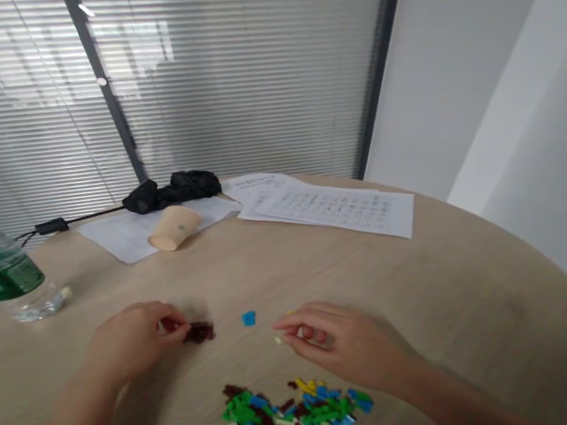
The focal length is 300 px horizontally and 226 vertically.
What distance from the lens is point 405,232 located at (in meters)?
0.56

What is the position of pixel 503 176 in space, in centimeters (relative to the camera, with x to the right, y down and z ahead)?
(72.0, -15.5, 109.7)

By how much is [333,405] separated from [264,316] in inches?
5.42

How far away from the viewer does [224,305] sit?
38.5 centimetres

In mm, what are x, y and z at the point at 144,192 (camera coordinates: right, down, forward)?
(-297, -56, 611)

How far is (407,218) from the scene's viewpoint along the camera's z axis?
60.7cm

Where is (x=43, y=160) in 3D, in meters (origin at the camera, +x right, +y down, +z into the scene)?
(-2.396, -0.689, 2.761)

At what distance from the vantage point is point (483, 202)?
1138 millimetres

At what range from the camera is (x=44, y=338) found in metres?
0.33

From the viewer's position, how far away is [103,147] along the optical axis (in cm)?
329.6

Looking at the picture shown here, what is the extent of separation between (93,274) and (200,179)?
346 millimetres

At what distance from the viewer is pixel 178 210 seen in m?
0.53

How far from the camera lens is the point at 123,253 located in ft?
1.61

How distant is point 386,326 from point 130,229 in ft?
1.61

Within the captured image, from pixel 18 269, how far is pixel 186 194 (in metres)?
0.39

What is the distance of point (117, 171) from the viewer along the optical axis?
3100 millimetres

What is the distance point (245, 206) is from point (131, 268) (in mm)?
288
